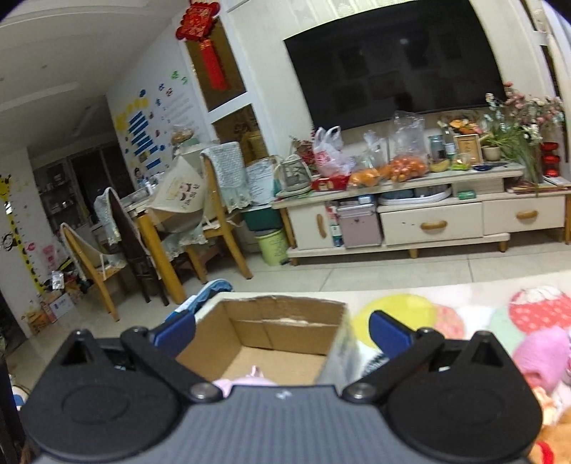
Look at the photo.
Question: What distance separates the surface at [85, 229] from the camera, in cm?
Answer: 301.5 cm.

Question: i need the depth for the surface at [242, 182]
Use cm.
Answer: 161.1 cm.

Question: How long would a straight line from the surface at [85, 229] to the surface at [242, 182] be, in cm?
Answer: 297.3 cm.

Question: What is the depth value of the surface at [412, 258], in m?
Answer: 1.220 m.

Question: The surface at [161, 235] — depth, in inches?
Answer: 64.1 in.

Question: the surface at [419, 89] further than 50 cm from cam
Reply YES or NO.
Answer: YES.

